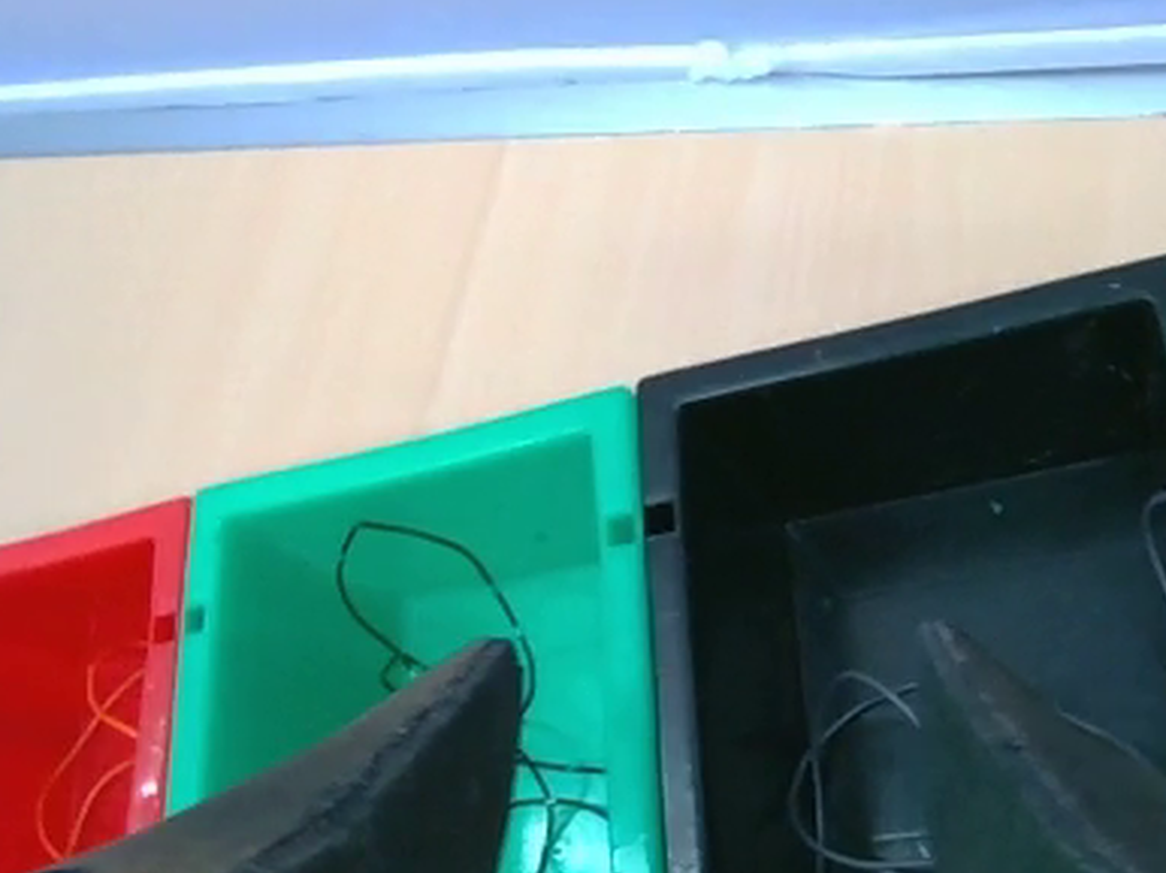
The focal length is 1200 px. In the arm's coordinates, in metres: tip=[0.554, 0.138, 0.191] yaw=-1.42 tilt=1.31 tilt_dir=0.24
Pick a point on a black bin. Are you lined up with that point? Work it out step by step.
Black bin: pixel (934, 345)
Where the gripper would land if it went straight down: (948, 838)
Gap right in the image: about 0.019 m
Gap up in the image: about 0.084 m
Image right, in the arm's axes = (cos(yaw), sin(yaw)) = (cos(-1.42), sin(-1.42)) = (0.150, -0.989)
Image up, in the arm's axes = (-sin(yaw), cos(yaw)) = (0.989, 0.150)
Move = gap right * image right + gap up * image up = 0.019 * (0.150, -0.989) + 0.084 * (0.989, 0.150) = (0.086, -0.006) m
Goal = tip + move = (0.554, 0.138) + (0.086, -0.006) = (0.640, 0.132) m
Length of the move = sqrt(0.086^2 + (-0.006)^2) = 0.086 m
Lined up (within 0.02 m)? 0.086 >= 0.02, so no
